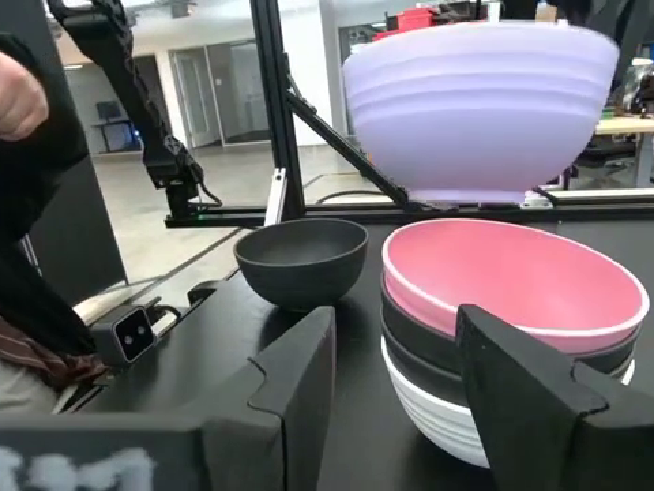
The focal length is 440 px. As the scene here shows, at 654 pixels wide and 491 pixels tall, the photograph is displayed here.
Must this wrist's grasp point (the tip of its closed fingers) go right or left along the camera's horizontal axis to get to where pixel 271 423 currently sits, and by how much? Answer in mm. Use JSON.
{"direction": "left", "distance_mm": 24}

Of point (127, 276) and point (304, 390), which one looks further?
point (127, 276)

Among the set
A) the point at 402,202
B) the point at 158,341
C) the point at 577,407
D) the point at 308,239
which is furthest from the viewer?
the point at 402,202

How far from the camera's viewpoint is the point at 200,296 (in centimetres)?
57.9

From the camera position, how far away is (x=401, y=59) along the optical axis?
7.71 inches

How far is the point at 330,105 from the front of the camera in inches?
197.49

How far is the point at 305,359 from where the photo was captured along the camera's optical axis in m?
0.074

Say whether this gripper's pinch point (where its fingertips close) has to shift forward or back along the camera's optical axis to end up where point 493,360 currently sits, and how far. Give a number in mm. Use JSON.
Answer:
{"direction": "back", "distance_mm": 28}

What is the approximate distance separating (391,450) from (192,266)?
9.868 ft

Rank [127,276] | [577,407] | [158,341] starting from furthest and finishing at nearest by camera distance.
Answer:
[127,276], [158,341], [577,407]

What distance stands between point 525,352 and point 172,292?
112.68 inches

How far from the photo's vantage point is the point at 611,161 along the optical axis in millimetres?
2847

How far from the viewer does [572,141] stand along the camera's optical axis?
0.202m

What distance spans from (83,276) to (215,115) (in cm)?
317.0

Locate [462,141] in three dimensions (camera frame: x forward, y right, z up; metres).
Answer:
(0.200, 0.063, 0.048)

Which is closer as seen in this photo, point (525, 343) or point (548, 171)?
point (525, 343)

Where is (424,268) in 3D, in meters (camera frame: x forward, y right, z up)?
(0.312, 0.070, -0.016)

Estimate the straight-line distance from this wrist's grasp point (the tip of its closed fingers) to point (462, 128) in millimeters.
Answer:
122

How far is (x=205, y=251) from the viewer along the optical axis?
328.1cm

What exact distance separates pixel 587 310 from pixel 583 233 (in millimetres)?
378

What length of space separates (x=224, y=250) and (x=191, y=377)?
3.070 meters

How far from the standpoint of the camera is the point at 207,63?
5.153 meters

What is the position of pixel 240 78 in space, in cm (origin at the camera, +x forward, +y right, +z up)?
(517.9, -99.5, 193.5)

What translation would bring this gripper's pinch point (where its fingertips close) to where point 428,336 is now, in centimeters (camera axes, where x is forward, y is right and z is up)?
(11.4, 3.5, -2.7)

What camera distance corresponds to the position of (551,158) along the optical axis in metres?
0.205

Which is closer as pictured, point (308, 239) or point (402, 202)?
point (308, 239)

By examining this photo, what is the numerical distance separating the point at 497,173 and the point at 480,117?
0.104 ft
